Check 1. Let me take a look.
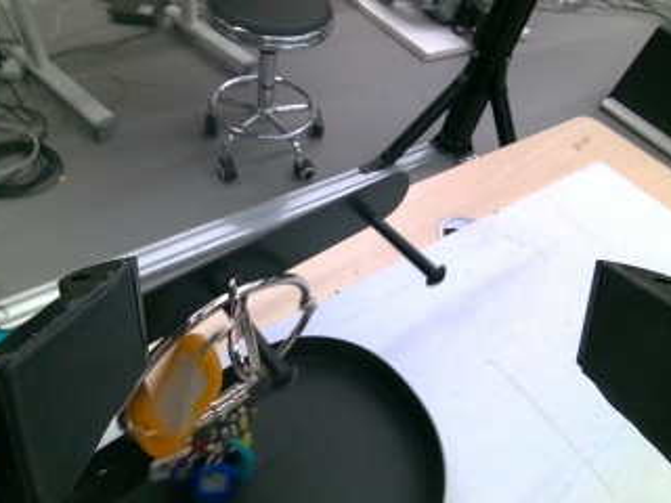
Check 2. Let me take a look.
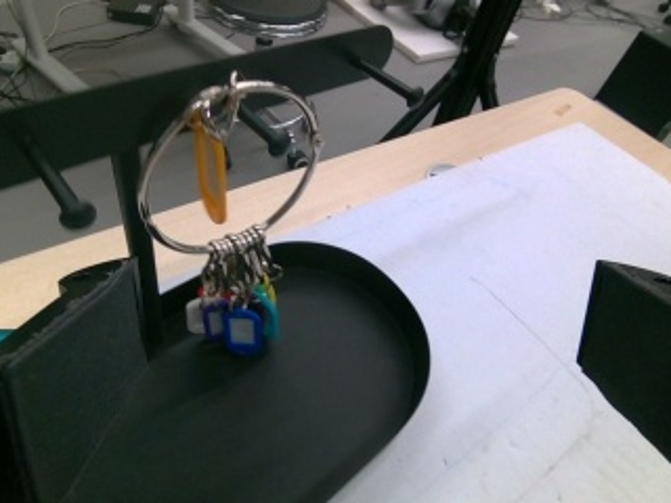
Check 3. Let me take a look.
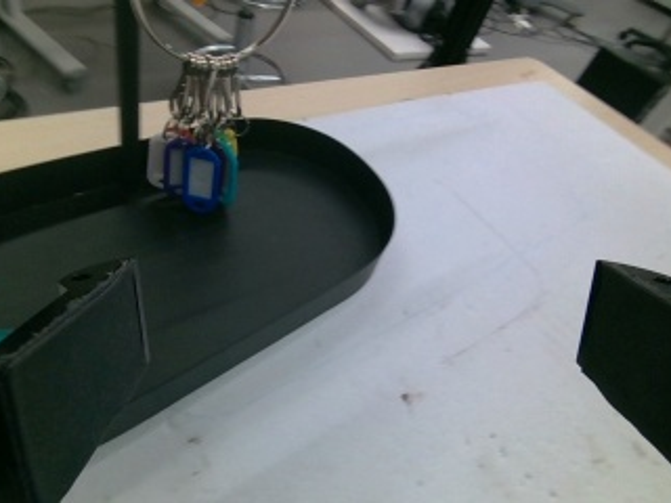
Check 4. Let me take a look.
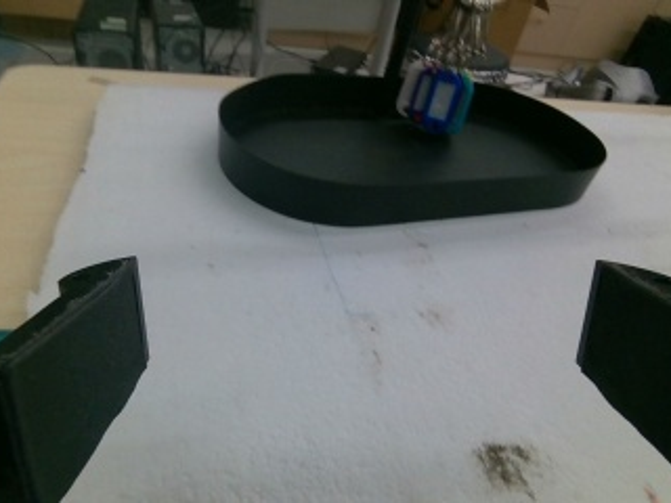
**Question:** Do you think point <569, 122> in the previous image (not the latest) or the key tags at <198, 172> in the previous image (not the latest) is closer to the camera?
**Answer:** key tags at <198, 172> in the previous image (not the latest)

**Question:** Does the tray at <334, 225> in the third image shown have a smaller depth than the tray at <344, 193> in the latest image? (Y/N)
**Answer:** N

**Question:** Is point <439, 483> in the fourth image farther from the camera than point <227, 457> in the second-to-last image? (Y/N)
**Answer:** N

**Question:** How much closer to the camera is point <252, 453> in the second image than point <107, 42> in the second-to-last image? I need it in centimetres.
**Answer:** 133

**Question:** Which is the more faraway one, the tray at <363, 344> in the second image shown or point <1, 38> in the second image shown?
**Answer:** point <1, 38> in the second image shown

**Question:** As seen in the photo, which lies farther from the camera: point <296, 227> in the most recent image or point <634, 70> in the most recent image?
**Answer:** point <634, 70> in the most recent image

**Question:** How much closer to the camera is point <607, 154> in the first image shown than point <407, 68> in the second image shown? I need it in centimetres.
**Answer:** 141

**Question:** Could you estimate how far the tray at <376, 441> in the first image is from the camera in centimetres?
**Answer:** 31

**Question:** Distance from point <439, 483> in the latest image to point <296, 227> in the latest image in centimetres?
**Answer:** 15

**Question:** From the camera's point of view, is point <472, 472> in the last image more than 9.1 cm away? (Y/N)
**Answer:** Y

